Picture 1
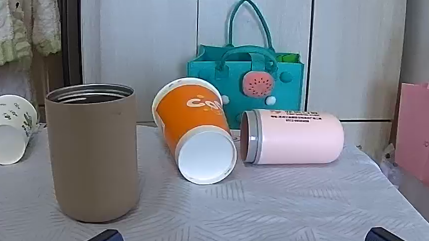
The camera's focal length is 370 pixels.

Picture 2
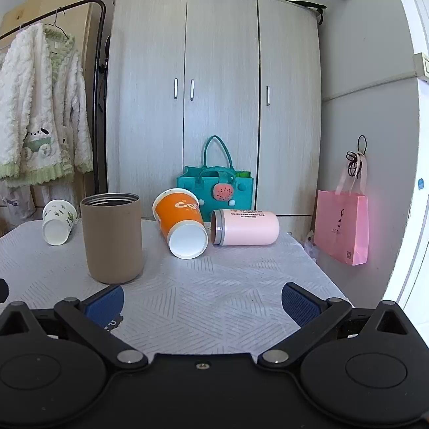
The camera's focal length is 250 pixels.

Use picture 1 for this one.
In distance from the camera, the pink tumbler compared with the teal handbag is closer.
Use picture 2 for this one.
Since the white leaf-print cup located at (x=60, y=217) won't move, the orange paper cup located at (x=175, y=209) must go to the left in the image to meet it.
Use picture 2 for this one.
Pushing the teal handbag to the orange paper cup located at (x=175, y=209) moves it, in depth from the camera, closer
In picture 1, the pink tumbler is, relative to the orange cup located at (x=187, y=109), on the right.
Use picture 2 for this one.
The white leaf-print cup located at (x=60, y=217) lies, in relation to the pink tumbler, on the left side of it in the image.
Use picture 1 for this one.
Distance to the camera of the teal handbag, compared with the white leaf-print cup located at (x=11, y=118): farther.
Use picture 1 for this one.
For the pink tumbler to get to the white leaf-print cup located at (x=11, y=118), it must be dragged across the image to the left.
